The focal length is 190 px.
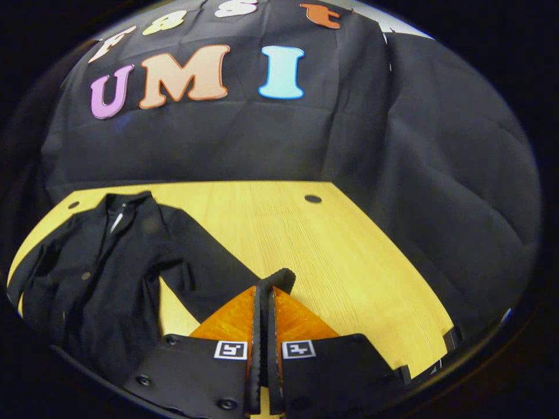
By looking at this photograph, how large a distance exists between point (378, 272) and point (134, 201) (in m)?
0.592

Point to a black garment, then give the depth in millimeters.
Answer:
(107, 273), 211 millimeters

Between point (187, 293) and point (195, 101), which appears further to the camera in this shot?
point (195, 101)

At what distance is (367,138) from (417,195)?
31.8 centimetres

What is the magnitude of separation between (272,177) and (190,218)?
424 mm

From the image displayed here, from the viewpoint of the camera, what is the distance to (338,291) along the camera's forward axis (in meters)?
0.259

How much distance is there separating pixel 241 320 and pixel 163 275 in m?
0.229

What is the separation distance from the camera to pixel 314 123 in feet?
2.106

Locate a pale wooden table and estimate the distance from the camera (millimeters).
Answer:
(335, 244), 366 millimeters

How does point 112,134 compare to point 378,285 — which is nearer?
point 378,285

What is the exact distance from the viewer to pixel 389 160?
2.285 feet

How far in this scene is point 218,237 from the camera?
35.2cm

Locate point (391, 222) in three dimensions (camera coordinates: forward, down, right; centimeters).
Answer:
(73.7, 4.8, 49.2)

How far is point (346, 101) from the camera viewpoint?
23.45 inches

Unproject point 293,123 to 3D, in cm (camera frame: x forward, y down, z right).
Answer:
(64.1, -36.1, 5.9)

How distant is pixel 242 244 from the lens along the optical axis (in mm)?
340

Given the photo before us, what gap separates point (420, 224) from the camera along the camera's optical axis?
59.2cm

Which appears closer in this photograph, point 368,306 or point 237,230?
point 368,306

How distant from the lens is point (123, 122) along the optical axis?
1.716ft
